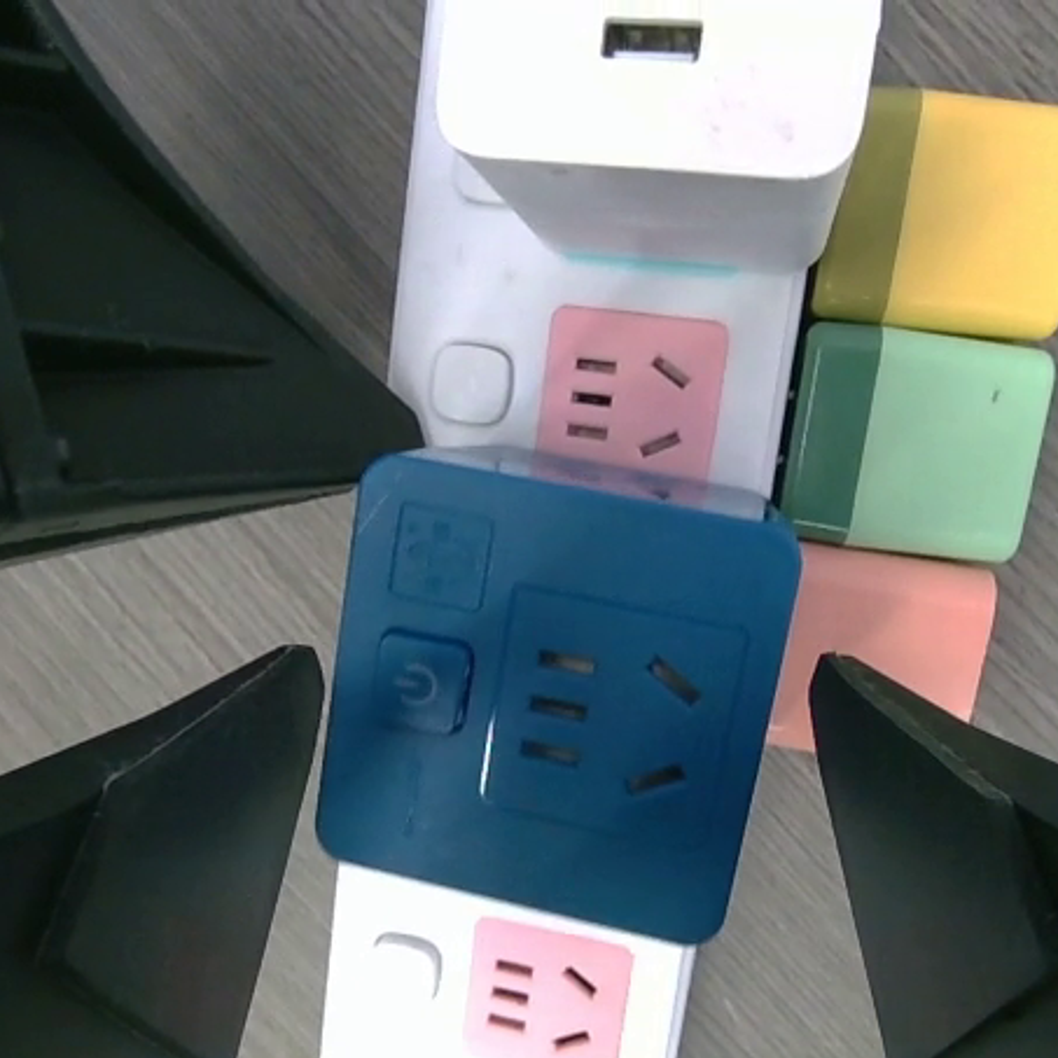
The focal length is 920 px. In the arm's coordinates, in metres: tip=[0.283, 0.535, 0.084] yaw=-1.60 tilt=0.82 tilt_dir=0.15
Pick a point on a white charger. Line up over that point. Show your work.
White charger: pixel (650, 129)
Spot straight below the gripper: (560, 669)
Gap right in the image ≈ 0.017 m
Gap up in the image ≈ 0.074 m
Image right, in the arm's axes = (cos(yaw), sin(yaw)) = (cos(-1.60), sin(-1.60)) = (-0.029, -1.000)
Image up, in the arm's axes = (-sin(yaw), cos(yaw)) = (1.000, -0.029)
Move = gap right · image right + gap up · image up = 0.017 · (-0.029, -1.000) + 0.074 · (1.000, -0.029) = (0.074, -0.019) m
New position = tip + move = (0.283, 0.535) + (0.074, -0.019) = (0.357, 0.516) m
Distance to move = √(0.074² + (-0.019)²) = 0.076 m
Already lined up (within 0.02 m)? 0.076 ≥ 0.02, so no
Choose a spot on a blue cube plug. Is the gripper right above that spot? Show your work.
Blue cube plug: pixel (566, 629)
Spot straight below the gripper: (560, 669)
Gap right in the image ≈ 0.007 m
Gap up in the image ≈ 0.011 m
Image right, in the arm's axes = (cos(yaw), sin(yaw)) = (cos(-1.60), sin(-1.60)) = (-0.029, -1.000)
Image up, in the arm's axes = (-sin(yaw), cos(yaw)) = (1.000, -0.029)
Move = gap right · image right + gap up · image up = 0.007 · (-0.029, -1.000) + 0.011 · (1.000, -0.029) = (0.011, -0.007) m
New position = tip + move = (0.283, 0.535) + (0.011, -0.007) = (0.294, 0.528) m
Distance to move = √(0.011² + (-0.007)²) = 0.013 m
Lined up (within 0.02 m)? 0.013 < 0.02, so yes
